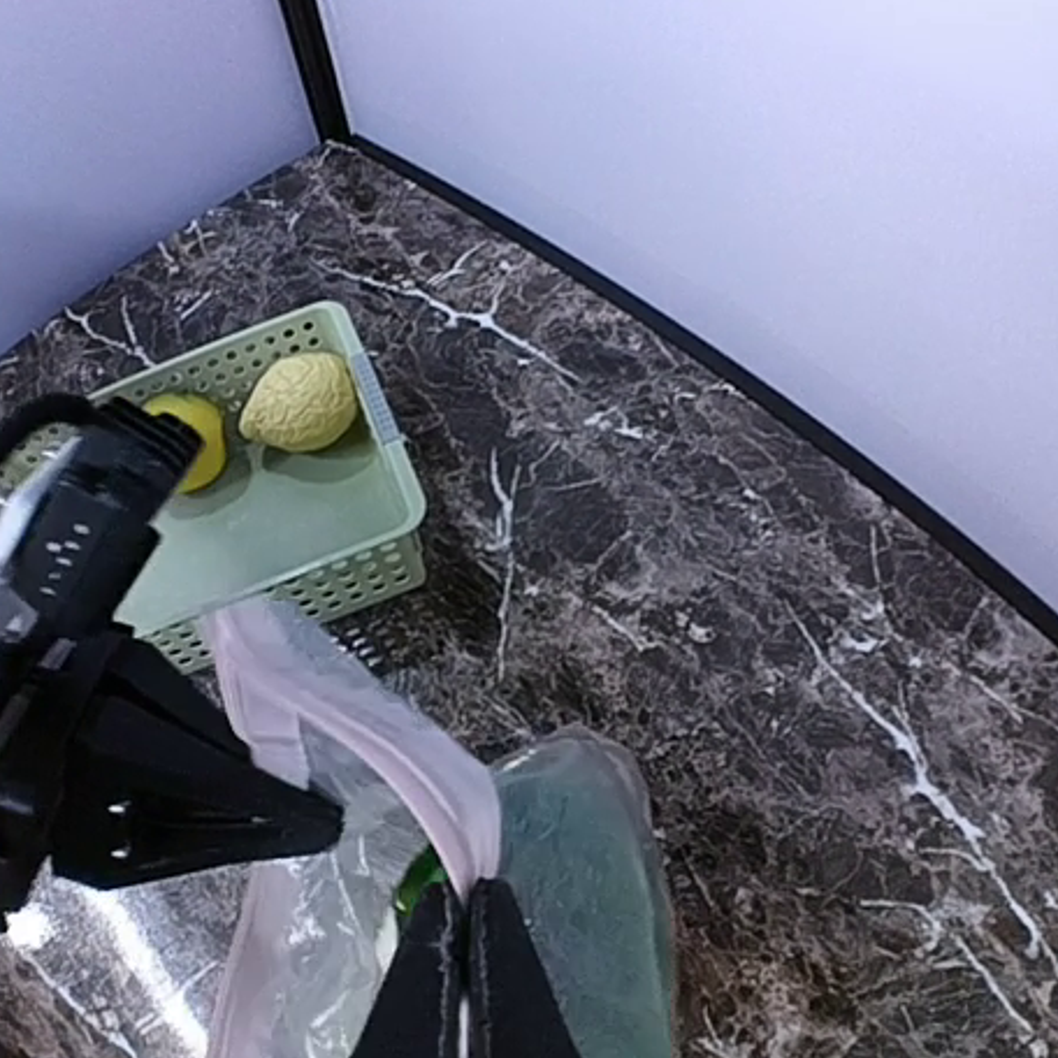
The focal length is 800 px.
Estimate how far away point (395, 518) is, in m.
0.539
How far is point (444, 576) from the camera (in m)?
0.516
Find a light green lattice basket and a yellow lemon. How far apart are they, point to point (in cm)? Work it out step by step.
Light green lattice basket: at (312, 530), depth ≈ 54.4 cm
Yellow lemon: at (302, 404), depth ≈ 52.9 cm
Gap across the image ≈ 8.5 cm
Depth gap = 54.4 − 52.9 = 1.5 cm
Total distance = √(gap across the image² + depth gap²) = √(8.5² + 1.5²) = 8.6 cm
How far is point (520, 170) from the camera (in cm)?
66.5
